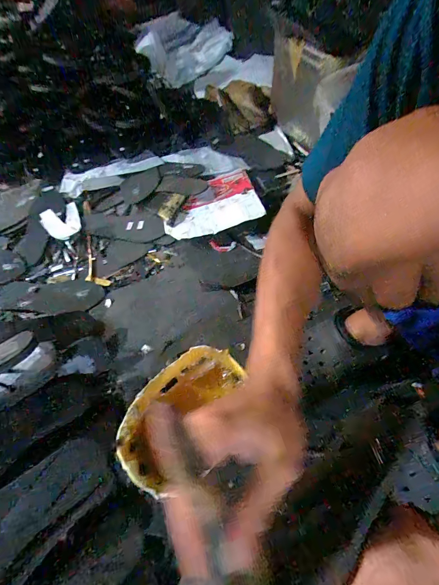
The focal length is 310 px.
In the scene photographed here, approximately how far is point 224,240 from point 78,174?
1.470 feet

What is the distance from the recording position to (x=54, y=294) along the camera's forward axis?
64.2cm

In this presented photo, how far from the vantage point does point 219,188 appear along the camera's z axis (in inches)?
30.42

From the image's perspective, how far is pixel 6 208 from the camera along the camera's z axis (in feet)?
2.65

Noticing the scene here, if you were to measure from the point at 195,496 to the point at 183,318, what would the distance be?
1.430ft

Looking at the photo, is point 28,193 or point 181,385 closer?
point 181,385

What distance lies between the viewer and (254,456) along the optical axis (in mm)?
212

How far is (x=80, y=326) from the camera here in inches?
22.70

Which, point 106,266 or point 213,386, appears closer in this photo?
point 213,386

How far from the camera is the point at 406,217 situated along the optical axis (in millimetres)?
256

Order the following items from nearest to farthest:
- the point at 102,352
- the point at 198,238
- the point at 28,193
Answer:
the point at 102,352, the point at 198,238, the point at 28,193

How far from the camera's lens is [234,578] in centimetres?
18.5

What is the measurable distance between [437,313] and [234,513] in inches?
8.75

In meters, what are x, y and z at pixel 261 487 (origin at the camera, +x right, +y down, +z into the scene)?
(0.027, 0.126, 0.203)

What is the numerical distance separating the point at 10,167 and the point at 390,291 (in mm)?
1093

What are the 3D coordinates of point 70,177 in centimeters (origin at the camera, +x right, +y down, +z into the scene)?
(-38.5, -29.9, 81.5)

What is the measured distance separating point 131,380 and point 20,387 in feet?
0.55

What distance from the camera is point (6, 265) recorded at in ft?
2.31

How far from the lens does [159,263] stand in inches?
27.44

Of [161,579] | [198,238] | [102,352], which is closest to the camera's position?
[161,579]

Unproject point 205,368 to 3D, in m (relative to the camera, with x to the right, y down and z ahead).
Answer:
(-0.022, 0.118, 0.484)

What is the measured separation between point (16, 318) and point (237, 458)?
0.59 meters

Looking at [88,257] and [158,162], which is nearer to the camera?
[88,257]
